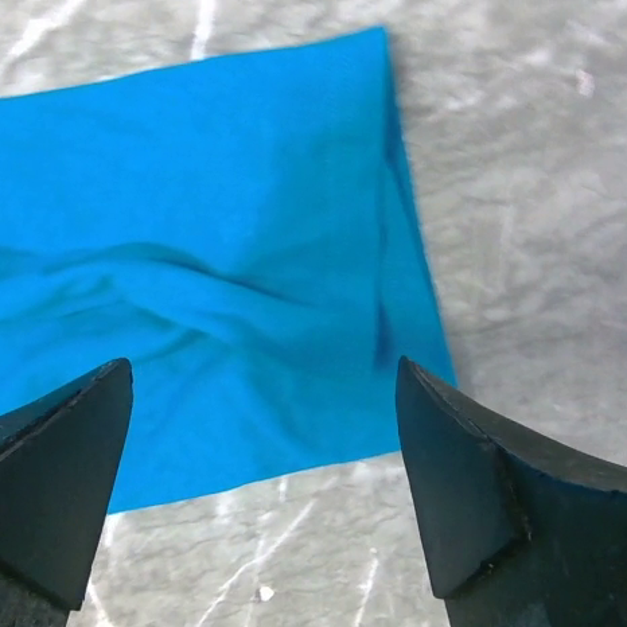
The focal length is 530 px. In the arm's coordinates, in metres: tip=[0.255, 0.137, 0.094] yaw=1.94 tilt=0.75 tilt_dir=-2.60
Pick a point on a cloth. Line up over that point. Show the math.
Cloth: pixel (205, 222)
Spot straight below the gripper: (297, 329)
Error right in the picture ≈ -0.043 m
Error up in the picture ≈ 0.044 m
Picture right, in the arm's axes = (cos(yaw), sin(yaw)) = (cos(1.94), sin(1.94)) = (-0.361, 0.933)
Picture up, in the arm's axes = (-sin(yaw), cos(yaw)) = (-0.933, -0.361)
Move = error right · picture right + error up · picture up = -0.043 · (-0.361, 0.933) + 0.044 · (-0.933, -0.361) = (-0.026, -0.056) m
Goal = tip + move = (0.255, 0.137) + (-0.026, -0.056) = (0.229, 0.081) m
Distance to move = √((-0.026)² + (-0.056)²) = 0.062 m
Lined up before moving (within 0.02 m)? 0.062 ≥ 0.02, so no
